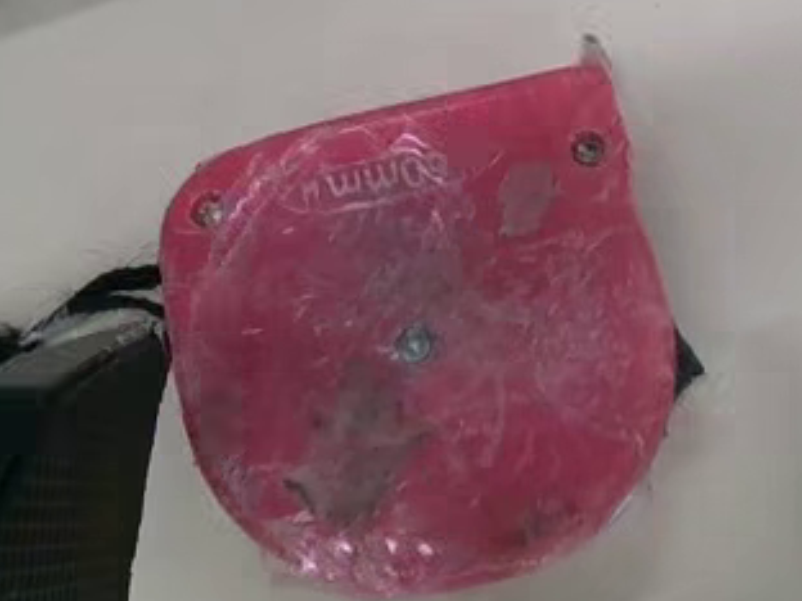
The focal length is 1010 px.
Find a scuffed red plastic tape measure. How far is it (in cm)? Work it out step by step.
Pixel: (425, 350)
Endpoints: (184, 407), (661, 288)
Span in the image = √((661 − 184)² + (407 − 288)²) = 492 px
Physical span ≈ 5.3 cm
Distance = focal length × physical span / span in the image = 1010 × 5.3 / 492 = 10.9 cm
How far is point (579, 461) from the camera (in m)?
0.107
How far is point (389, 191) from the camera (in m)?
0.111
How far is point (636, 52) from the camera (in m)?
0.140
